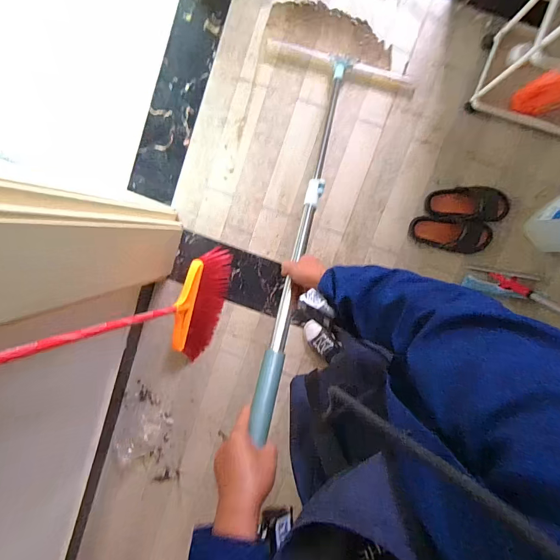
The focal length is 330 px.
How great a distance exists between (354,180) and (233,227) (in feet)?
1.43

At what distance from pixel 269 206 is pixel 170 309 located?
46.5cm

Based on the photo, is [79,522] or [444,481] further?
[79,522]

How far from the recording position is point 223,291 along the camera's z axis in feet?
3.87

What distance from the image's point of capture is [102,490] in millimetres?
1323

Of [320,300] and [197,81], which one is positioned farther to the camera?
[197,81]

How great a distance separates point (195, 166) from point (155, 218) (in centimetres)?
24.6

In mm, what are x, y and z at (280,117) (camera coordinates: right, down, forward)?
(3, -533, 1095)

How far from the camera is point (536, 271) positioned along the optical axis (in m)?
1.15

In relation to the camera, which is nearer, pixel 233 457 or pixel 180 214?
pixel 233 457

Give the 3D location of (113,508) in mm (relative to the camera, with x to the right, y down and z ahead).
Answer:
(-665, 915, 1340)

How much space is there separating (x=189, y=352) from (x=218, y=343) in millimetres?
109

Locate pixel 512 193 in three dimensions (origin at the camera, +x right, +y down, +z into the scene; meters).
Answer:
(0.751, -0.279, 1.082)

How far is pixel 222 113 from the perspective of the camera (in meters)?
1.11

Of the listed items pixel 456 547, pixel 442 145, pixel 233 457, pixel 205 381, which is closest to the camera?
pixel 456 547

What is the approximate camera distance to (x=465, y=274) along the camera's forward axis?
1.07m

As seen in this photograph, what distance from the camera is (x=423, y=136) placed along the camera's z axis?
1.06m

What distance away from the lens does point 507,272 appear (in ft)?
3.53

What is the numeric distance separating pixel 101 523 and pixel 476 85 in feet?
6.82

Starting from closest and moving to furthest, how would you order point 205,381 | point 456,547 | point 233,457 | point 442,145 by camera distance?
point 456,547 < point 233,457 < point 442,145 < point 205,381

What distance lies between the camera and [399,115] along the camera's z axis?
106.4 cm

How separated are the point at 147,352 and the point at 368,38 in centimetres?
129.6

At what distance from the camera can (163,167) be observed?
1.15 metres
